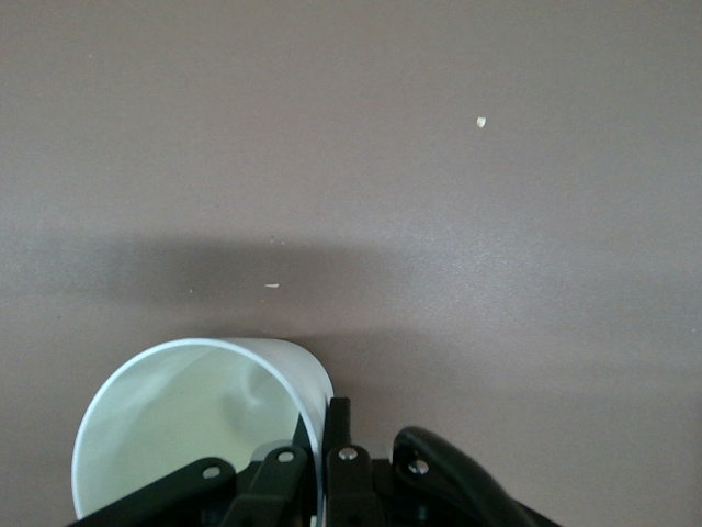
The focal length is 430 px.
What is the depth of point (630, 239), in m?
0.199
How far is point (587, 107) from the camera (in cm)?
20.1
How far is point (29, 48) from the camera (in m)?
0.203
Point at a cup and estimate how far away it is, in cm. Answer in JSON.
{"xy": [191, 400], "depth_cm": 17.6}
